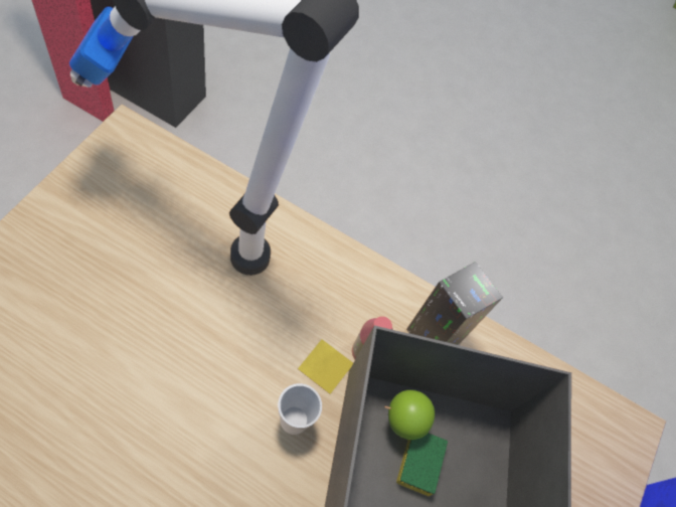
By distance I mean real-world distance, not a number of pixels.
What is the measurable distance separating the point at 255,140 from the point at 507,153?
3.265ft

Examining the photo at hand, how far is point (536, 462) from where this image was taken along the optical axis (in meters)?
1.003

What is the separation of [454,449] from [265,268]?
1.523 ft

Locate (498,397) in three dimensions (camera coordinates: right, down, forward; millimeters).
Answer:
(273, 246, 1109)

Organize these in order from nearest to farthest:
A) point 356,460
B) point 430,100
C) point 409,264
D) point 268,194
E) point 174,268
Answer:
point 268,194 < point 356,460 < point 174,268 < point 409,264 < point 430,100

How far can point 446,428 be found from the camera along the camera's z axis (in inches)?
44.18

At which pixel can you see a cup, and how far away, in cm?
(299, 407), 109.4 cm

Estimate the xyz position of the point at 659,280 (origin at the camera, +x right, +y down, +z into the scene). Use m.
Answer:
(1.162, 0.097, 2.394)

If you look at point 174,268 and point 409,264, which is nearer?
point 174,268

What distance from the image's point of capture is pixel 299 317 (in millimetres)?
1178

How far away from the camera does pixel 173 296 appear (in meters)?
1.158

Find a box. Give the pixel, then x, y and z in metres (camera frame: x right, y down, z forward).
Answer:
(456, 306), at (0.183, 0.082, 1.009)

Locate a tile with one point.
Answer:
(325,366)

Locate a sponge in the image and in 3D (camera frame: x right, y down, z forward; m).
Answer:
(423, 464), at (0.138, 0.344, 1.055)

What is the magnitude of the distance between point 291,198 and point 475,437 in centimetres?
135.9

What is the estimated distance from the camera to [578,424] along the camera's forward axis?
3.834ft

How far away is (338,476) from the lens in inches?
37.34

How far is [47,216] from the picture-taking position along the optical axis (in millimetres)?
1193

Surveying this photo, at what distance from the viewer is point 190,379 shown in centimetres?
109.1

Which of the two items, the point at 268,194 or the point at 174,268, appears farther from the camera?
the point at 174,268

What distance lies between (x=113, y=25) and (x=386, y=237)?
1.524 metres
